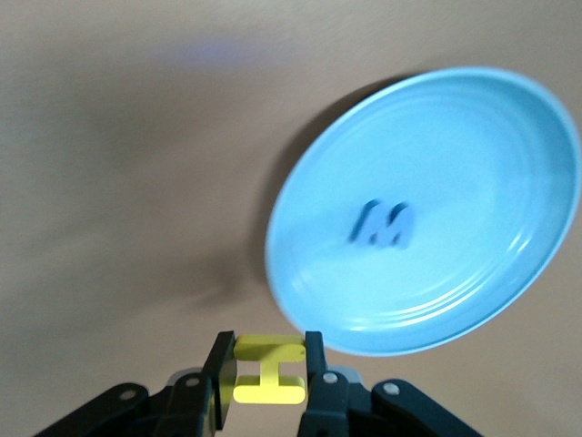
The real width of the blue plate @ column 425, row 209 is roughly 19 cm.
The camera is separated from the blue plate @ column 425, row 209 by 23 cm.
